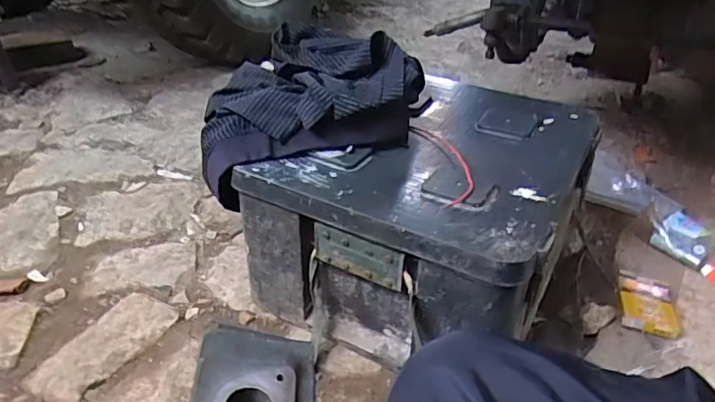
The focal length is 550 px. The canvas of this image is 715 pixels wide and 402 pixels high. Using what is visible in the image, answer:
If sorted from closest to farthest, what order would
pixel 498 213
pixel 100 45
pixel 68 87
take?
pixel 498 213, pixel 68 87, pixel 100 45

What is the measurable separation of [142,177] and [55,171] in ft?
0.54

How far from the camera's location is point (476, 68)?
165.6 cm

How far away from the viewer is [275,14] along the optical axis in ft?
5.12

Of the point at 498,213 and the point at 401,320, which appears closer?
the point at 498,213

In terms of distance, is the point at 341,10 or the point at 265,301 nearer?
the point at 265,301

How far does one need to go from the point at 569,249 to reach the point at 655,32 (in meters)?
0.35

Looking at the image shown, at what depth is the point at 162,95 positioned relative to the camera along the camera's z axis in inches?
54.35

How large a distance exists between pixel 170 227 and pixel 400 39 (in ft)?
4.42

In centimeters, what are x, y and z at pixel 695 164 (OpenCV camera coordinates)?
(68.6, -7.5, 111.0)

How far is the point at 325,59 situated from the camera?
0.74 m

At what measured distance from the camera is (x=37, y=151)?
1149 millimetres

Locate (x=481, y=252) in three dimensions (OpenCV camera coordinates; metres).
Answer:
(0.118, 0.048, 0.519)

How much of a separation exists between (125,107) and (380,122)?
89.8cm

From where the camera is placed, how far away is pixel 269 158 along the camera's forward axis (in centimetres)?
64.2

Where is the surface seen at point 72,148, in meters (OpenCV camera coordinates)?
(-0.602, -0.112, 1.157)

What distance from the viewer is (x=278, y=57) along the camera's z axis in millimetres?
755

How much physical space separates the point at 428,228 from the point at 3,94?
1.27 metres

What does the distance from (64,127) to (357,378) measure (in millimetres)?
953

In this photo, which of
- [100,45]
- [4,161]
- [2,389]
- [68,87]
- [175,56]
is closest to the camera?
[2,389]

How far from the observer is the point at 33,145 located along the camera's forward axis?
116.3 cm

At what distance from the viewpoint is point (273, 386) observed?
0.43 meters

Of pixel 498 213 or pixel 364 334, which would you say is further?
pixel 364 334
